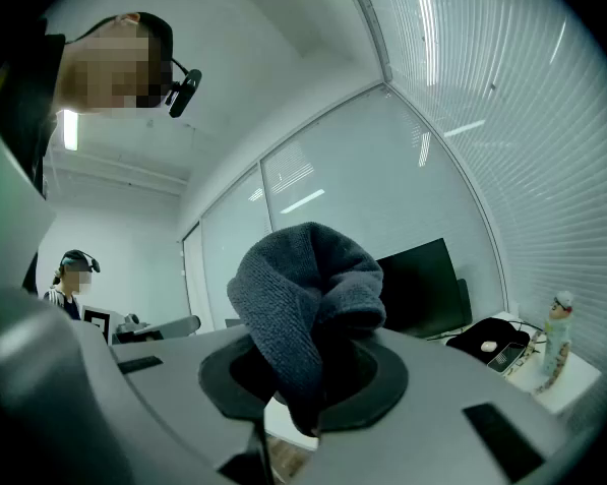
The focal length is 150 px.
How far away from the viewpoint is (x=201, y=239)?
1.850 meters

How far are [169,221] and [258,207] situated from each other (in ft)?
7.711

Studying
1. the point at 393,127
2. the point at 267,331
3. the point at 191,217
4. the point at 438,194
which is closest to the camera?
the point at 267,331

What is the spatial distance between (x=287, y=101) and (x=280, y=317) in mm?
1875

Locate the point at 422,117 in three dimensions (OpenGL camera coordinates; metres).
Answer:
(0.728, 0.768, -0.629)

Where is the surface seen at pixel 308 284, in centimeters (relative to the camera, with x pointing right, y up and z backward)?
(0.3, -2.6, -9.5)

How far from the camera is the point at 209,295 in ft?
5.500

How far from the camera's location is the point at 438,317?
46.6cm

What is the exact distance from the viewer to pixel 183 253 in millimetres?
2341

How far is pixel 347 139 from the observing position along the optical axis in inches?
35.57

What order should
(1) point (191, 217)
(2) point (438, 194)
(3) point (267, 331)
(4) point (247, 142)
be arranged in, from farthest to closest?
(1) point (191, 217)
(4) point (247, 142)
(2) point (438, 194)
(3) point (267, 331)

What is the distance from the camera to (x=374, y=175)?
0.807 meters

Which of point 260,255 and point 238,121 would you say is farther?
point 238,121

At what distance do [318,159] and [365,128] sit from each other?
387mm

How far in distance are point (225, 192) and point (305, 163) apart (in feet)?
3.488

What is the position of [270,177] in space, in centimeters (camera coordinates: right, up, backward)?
(-28.2, 56.1, -124.7)

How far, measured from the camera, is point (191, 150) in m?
2.028

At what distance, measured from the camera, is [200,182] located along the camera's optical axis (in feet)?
6.684

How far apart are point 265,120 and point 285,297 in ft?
6.195

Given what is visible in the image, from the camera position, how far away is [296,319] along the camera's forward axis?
0.069 meters

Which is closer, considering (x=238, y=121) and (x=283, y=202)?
(x=283, y=202)

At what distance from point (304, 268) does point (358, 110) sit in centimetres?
129.8

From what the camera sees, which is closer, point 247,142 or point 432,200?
point 432,200
